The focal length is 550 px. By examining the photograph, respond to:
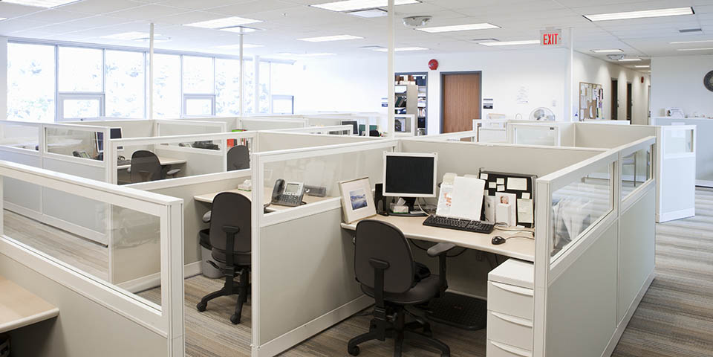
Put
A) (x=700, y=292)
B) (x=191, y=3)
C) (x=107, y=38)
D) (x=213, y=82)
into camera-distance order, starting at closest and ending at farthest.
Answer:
(x=700, y=292)
(x=191, y=3)
(x=107, y=38)
(x=213, y=82)

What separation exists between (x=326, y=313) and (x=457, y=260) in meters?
1.03

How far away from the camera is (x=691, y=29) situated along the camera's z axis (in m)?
7.32

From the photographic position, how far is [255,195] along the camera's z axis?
272 centimetres

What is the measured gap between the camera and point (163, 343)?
1.58 metres

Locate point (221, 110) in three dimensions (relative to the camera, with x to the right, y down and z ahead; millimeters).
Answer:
(-2960, -1492, 11984)

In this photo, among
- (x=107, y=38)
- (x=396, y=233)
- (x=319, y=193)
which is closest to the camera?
(x=396, y=233)

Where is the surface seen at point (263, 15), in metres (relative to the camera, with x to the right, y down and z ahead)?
(-1.08, -1.88, 6.31)

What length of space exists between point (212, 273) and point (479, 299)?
1.97 meters

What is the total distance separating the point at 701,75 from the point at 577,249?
35.2 feet

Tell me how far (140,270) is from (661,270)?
402 centimetres

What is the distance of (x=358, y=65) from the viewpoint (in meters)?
12.2

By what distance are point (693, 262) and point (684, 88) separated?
7837 millimetres

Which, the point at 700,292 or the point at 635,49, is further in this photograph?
the point at 635,49

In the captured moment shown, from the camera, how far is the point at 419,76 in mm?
11258

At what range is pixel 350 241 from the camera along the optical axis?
11.0 feet

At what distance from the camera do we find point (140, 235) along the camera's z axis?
2.00 meters

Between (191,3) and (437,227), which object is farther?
(191,3)

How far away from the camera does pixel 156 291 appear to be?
1641 mm

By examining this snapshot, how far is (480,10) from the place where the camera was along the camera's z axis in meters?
5.82

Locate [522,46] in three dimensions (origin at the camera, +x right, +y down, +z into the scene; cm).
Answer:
(286, -227, 941)

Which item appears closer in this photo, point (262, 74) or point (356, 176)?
point (356, 176)

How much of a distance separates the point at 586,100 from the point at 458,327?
9.00 metres
